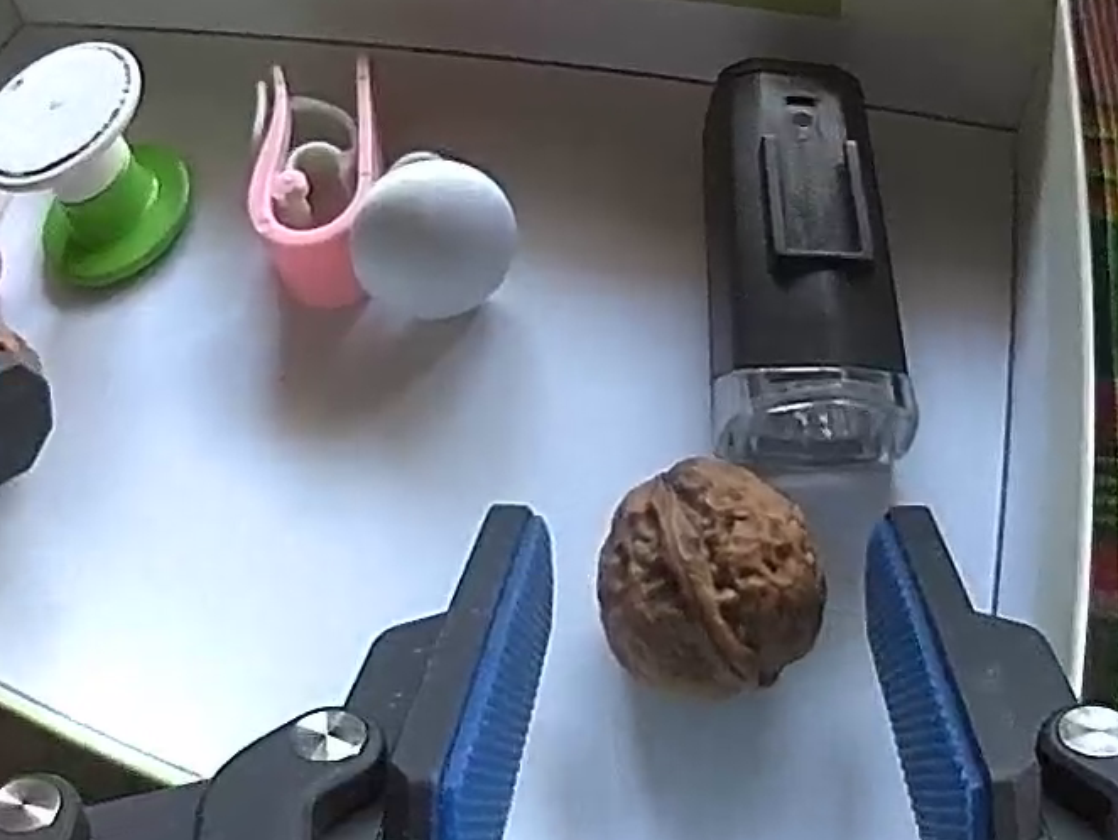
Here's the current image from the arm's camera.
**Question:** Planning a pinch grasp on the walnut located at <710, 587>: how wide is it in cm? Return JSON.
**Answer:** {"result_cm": 2.7}

